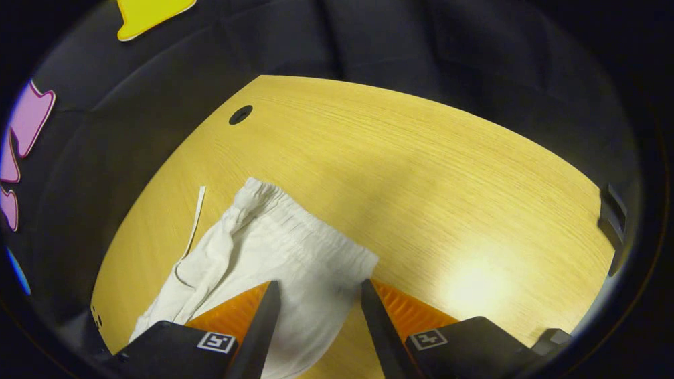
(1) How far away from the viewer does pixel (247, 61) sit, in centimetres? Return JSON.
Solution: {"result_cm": 39.4}
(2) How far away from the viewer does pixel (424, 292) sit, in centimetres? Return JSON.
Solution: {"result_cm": 13.8}
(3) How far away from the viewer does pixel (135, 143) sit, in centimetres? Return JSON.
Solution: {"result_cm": 28.8}
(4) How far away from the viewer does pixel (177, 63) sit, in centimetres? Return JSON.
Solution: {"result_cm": 26.0}
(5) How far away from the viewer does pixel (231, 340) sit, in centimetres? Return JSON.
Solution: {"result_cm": 5.8}
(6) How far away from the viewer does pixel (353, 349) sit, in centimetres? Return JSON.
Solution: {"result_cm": 12.2}
